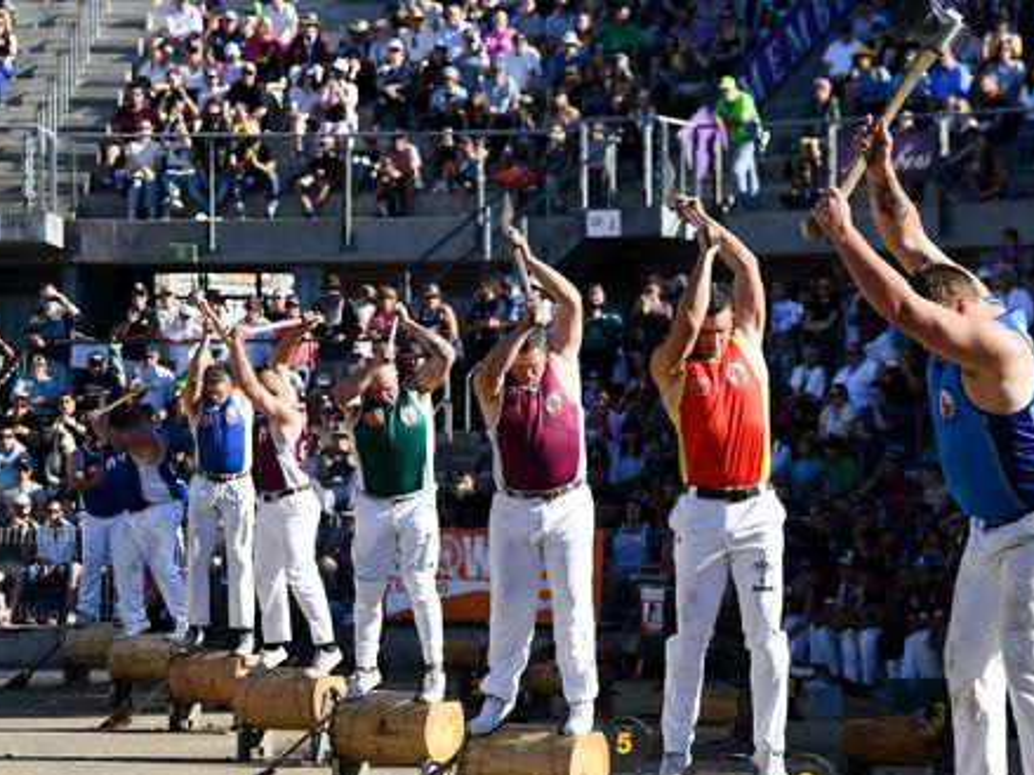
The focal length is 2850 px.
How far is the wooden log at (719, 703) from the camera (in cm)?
2007.8
